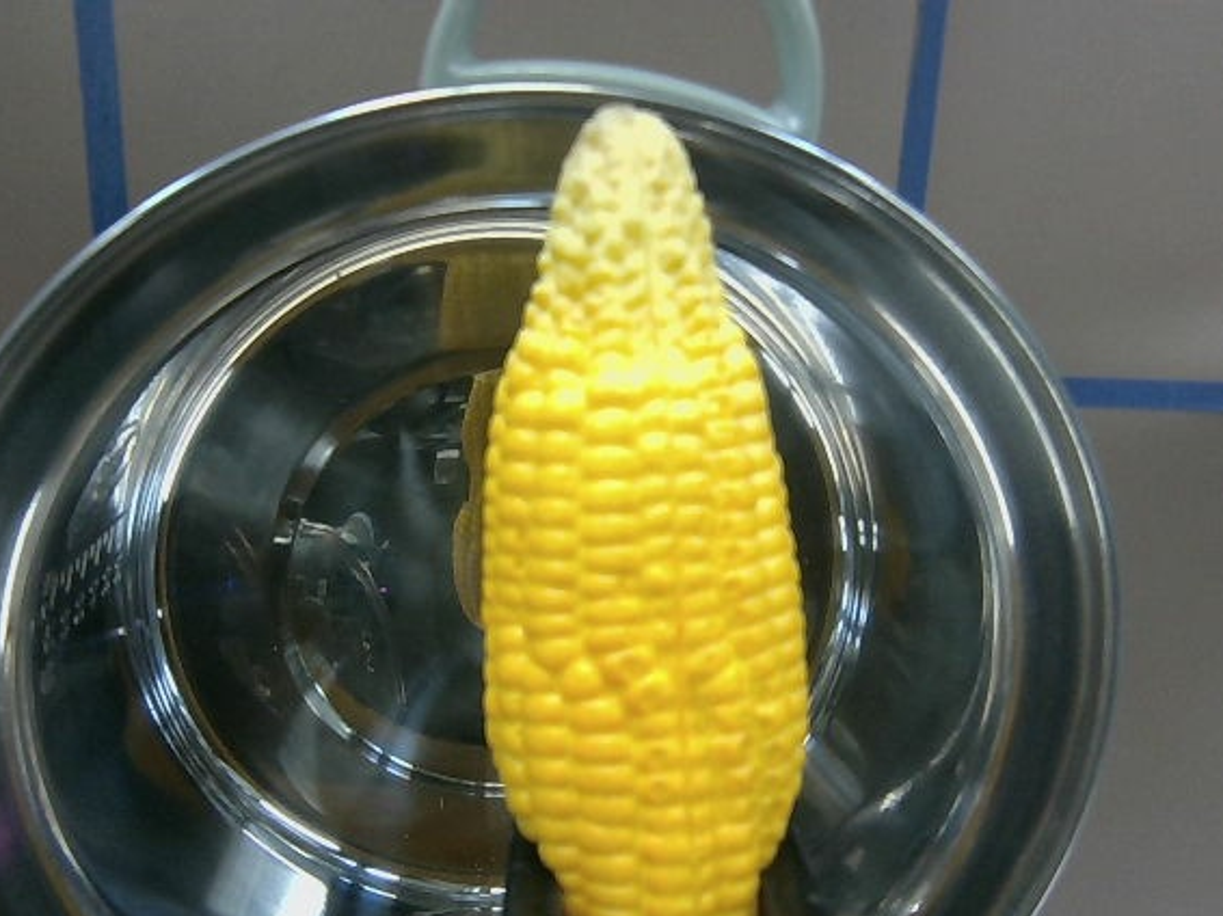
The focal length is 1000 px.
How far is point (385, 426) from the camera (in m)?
0.277
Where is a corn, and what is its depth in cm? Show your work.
Position in the image: (642, 610)
Edges: (483, 575), (797, 567)
Size in the image = √((797 − 483)² + (575 − 567)²) = 314 px
Actual size ≈ 4.2 cm
Depth = focal length × actual size ÷ size in the image = 1000 × 4.2 ÷ 314 = 13.4 cm
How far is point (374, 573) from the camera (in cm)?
29.2
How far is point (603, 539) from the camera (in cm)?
12.7
